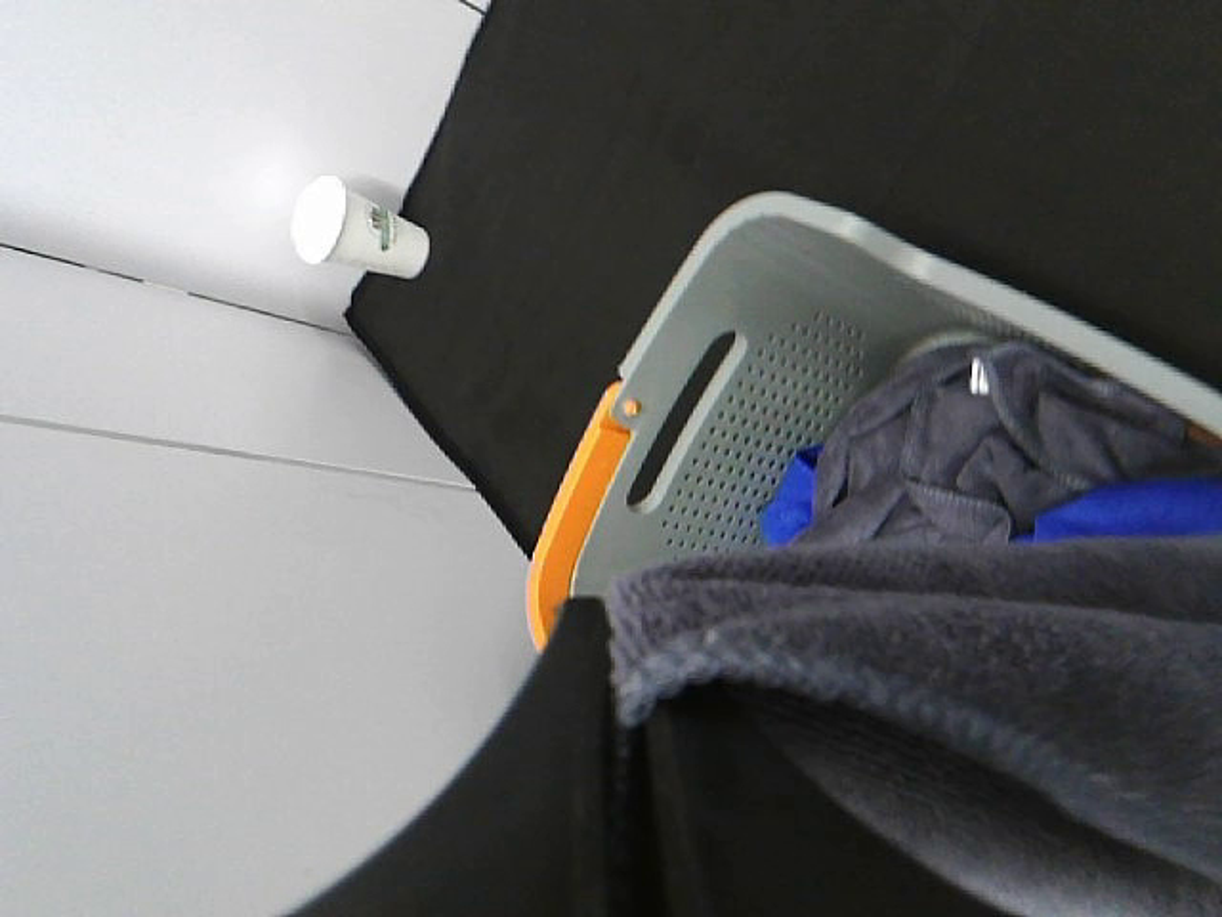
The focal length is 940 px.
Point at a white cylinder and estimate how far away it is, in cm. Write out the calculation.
Pixel: (354, 224)
Edges: (293, 215), (429, 239)
Apparent span = √((429 - 293)² + (239 - 215)²) = 138 px
Real span ≈ 14.2 cm
Distance = focal length × real span / apparent span = 940 × 14.2 / 138 = 96.7 cm
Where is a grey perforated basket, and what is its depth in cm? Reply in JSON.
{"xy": [764, 383], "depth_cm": 51.4}
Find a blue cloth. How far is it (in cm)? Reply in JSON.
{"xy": [1127, 505], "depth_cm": 41.9}
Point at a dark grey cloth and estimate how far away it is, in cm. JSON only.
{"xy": [974, 449], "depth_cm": 46.8}
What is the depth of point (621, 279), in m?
0.79
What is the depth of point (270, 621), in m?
0.56
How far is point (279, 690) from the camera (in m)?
0.51
